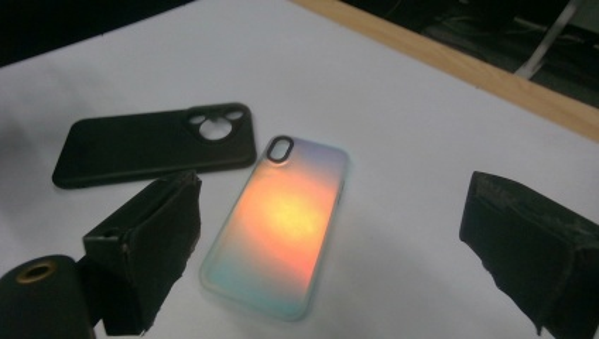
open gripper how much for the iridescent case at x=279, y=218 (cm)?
7.4
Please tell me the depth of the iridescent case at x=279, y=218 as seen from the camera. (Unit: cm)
23.5
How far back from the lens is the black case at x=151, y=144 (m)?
0.266
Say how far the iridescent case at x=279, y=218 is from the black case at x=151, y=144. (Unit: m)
0.131
